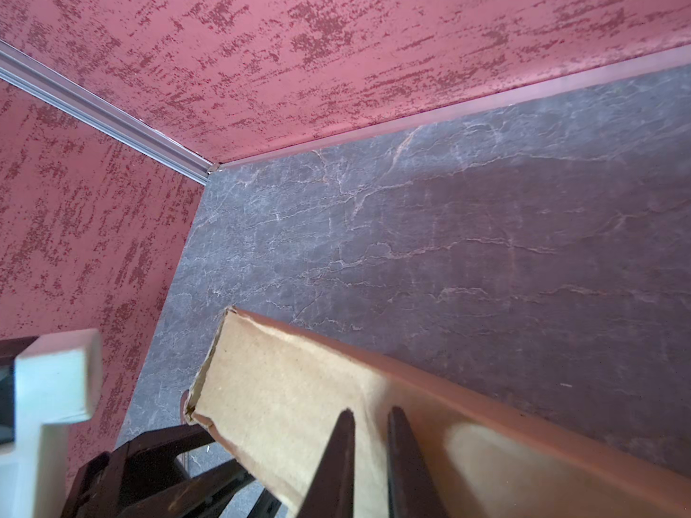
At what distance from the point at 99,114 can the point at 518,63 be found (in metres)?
0.604

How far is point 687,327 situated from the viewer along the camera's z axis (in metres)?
0.168

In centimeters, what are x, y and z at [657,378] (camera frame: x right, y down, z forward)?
(17.7, 6.3, 17.0)

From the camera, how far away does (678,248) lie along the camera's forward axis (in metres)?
0.178

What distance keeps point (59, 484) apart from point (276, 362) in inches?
4.41

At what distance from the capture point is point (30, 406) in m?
0.127

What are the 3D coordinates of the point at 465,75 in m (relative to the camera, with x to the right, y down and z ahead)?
(0.117, -0.166, 0.296)

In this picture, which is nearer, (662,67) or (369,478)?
(369,478)

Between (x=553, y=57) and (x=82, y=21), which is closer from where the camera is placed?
(x=553, y=57)

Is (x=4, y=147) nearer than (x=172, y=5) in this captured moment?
No

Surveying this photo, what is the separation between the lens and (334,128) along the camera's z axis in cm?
44.1

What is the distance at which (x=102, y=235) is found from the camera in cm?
56.0

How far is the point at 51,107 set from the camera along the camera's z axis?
50.3cm

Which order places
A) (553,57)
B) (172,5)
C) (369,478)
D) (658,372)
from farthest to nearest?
(172,5) → (553,57) → (658,372) → (369,478)

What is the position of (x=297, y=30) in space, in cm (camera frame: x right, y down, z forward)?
(-4.4, -20.1, 29.7)

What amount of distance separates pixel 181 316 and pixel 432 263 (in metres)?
0.418

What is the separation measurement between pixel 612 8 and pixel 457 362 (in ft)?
0.862

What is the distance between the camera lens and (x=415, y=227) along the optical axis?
0.299 m

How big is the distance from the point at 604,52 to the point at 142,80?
1.732 ft

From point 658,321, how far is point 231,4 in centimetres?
39.7

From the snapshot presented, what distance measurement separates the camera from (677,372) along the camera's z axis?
0.544 feet

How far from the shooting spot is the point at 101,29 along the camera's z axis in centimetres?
36.7

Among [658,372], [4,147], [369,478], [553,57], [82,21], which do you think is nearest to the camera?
[369,478]
